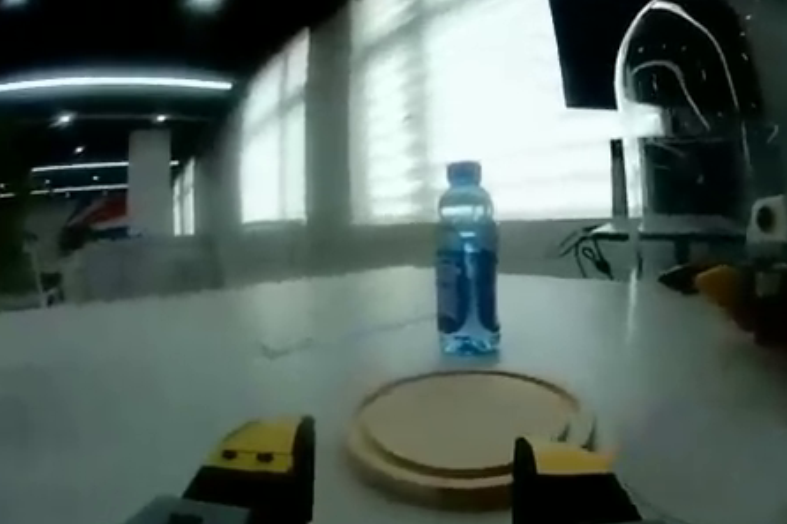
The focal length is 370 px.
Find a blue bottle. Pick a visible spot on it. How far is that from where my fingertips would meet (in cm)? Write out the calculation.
Where the fingertips would meet: at (413, 412), depth ≈ 12.4 cm
Blue bottle: at (466, 269), depth ≈ 40.0 cm
Forward = object depth - fingertip depth = 40.0 - 12.4 = 27.6 cm
Right of the fingertips ≈ 5.1 cm
Down from the fingertips ≈ -5.0 cm
Straight-line distance = √(forward² + right² + down²) = √(27.6² + 5.1² + (-5.0)²) = 28.5 cm
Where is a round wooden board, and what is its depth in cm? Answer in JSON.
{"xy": [463, 424], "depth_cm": 23.6}
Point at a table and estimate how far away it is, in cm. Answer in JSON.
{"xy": [112, 387], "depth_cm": 29.5}
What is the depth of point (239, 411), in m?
0.28
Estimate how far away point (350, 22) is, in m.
2.25
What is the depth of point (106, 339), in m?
0.47
